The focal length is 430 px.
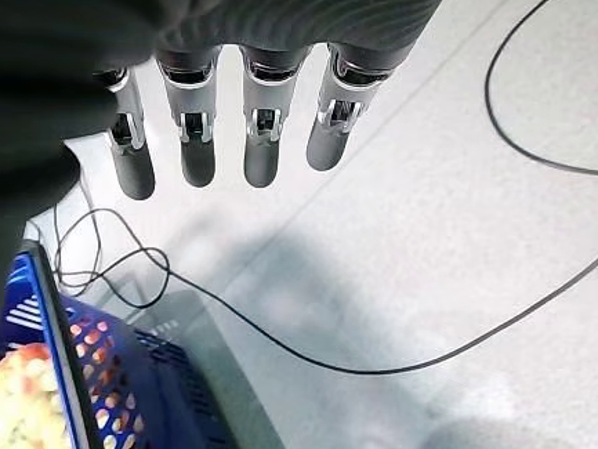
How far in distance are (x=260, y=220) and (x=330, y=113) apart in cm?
63.9

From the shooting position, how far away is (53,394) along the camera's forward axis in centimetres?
39.0

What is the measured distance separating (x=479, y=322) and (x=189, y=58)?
558 mm

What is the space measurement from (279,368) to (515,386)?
0.303 metres

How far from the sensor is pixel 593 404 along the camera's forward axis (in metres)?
0.511

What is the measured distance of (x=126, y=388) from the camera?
425 millimetres

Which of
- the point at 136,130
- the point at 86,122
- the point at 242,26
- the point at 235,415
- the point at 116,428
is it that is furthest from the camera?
the point at 235,415

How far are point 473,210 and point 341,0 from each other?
615 mm

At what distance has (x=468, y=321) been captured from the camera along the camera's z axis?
592 mm

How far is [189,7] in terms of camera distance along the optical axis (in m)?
0.069

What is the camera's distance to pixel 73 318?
44.1 cm

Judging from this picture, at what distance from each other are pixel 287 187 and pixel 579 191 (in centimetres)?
41.4

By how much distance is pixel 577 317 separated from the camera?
0.554m

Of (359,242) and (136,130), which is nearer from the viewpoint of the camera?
(136,130)

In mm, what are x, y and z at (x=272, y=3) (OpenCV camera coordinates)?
(-5, -40, 86)

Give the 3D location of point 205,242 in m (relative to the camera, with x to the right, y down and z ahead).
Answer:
(-0.183, 0.035, 0.843)

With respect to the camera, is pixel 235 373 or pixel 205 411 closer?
pixel 205 411

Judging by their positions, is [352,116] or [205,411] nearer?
[352,116]

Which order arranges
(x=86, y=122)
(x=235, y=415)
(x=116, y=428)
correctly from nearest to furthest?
(x=86, y=122), (x=116, y=428), (x=235, y=415)

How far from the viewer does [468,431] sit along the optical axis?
0.536m

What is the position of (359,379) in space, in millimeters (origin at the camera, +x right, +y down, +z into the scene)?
(85, 216, 606)

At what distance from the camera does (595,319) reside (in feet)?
1.792

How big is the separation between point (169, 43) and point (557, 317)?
1.908 ft
